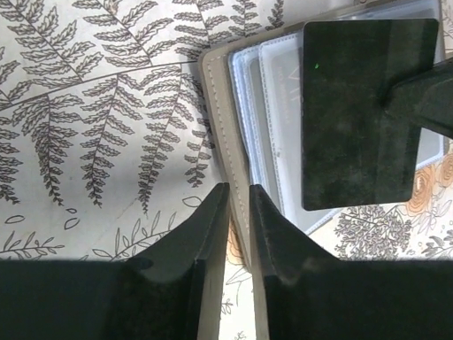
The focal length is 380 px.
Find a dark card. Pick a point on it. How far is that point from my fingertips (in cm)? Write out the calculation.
Where the fingertips would meet: pixel (239, 191), depth ≈ 14.9 cm
Dark card: pixel (361, 54), depth ≈ 15.7 cm
Forward = object depth - fingertip depth = 15.7 - 14.9 = 0.8 cm
Right of the fingertips ≈ 5.0 cm
Down from the fingertips ≈ -5.5 cm
Total distance = √(forward² + right² + down²) = √(0.8² + 5.0² + (-5.5)²) = 7.5 cm
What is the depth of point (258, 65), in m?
0.153
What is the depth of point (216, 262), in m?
0.096
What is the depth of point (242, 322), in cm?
18.1
